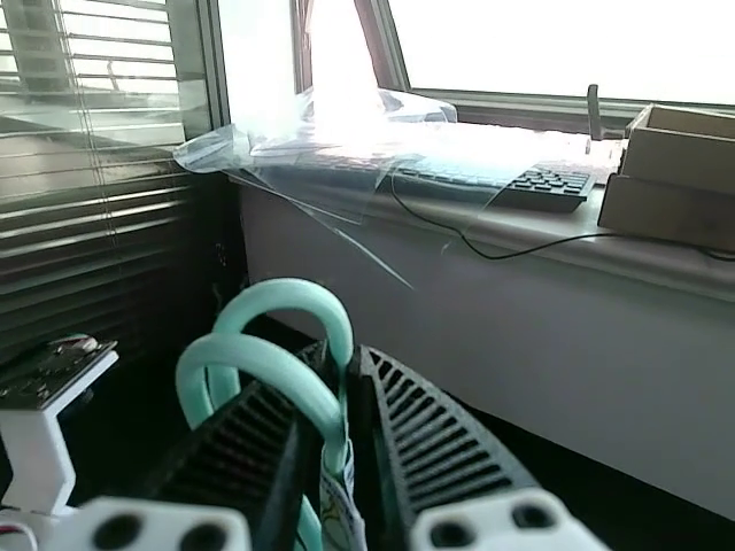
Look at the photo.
**Is the white wall near (517, 333) in front of the spot at (167, 185), as seen from the camera?
a. No b. Yes**
b

**For this image, determine the depth of the dark keyboard near (540, 185).
a. 20.5 in b. 28.7 in**
a

**Judging from the image, how far is the white wall near (517, 333) from the dark keyboard near (540, 185)?
a. 12.2 in b. 6.3 in**
b

**distance camera the spot at (415, 102)
a. 61.4 in b. 31.2 in**
b

**Between the spot at (415, 102) and the spot at (99, 247), how far is it?
a. 4.3 in b. 9.1 in c. 41.3 in d. 19.4 in**
d

**What depth would a depth sensor at the camera report for the spot at (99, 247)?
a. 27.1 in b. 18.2 in c. 40.5 in d. 60.5 in**
a

**The spot at (38, 289) — depth?
a. 54.6 in b. 252.5 in c. 25.4 in d. 117.4 in**
c

**Looking at this photo, what's the depth of the spot at (279, 433)?
a. 11.0 in b. 7.8 in c. 5.5 in d. 3.9 in**
d

